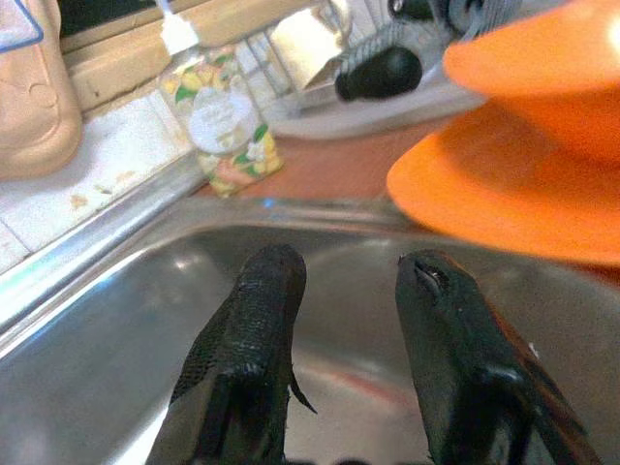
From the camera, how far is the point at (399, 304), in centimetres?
around 9.6 centimetres

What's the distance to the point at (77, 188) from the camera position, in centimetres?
around 37.5 centimetres

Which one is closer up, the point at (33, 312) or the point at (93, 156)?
the point at (33, 312)

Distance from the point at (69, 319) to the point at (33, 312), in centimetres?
around 3.9 centimetres

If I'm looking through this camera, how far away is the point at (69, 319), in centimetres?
around 29.8 centimetres

